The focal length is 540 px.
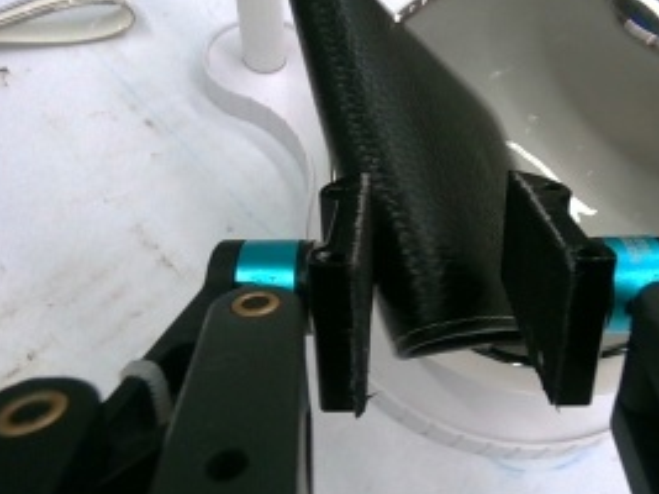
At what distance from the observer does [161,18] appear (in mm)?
295

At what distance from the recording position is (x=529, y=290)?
9.2 centimetres

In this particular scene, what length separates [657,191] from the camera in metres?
0.18

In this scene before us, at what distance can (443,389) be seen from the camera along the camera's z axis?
0.18 metres

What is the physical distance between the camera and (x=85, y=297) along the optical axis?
0.21m

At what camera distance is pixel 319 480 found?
180mm

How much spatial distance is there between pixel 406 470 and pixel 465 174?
110 mm

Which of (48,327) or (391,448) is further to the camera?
(48,327)

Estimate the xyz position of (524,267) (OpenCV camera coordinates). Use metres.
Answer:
(0.036, 0.004, 0.095)

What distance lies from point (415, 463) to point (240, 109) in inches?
6.77

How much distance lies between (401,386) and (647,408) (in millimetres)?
119

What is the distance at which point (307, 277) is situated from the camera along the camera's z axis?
0.08 metres

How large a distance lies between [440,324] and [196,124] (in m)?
0.19

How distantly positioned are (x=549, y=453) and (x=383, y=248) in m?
0.13

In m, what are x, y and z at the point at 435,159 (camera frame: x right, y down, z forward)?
(0.024, -0.020, 0.120)

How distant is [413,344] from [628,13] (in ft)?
0.37

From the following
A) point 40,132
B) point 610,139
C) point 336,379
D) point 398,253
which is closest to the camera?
point 336,379

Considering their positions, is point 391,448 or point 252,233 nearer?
point 391,448

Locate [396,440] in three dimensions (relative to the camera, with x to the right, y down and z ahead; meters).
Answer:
(0.024, 0.068, 0.187)

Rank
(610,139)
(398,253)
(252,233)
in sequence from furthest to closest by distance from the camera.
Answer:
(252,233) → (610,139) → (398,253)

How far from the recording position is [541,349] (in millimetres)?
87

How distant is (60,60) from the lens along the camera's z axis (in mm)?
275
